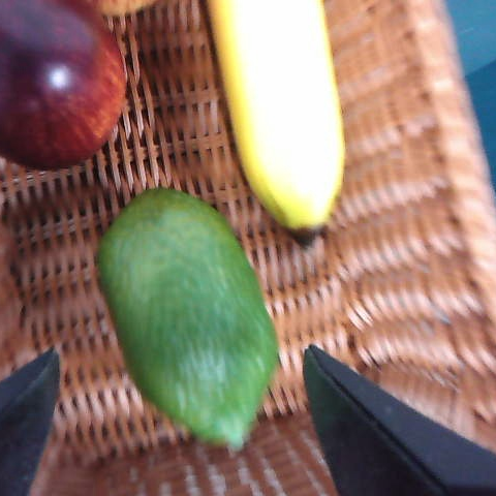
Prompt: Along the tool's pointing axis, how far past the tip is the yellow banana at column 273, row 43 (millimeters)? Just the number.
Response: 77

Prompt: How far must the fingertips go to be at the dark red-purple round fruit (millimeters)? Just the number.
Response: 95

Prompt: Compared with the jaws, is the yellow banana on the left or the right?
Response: right

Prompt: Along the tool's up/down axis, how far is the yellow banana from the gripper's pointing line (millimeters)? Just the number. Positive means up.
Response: 80

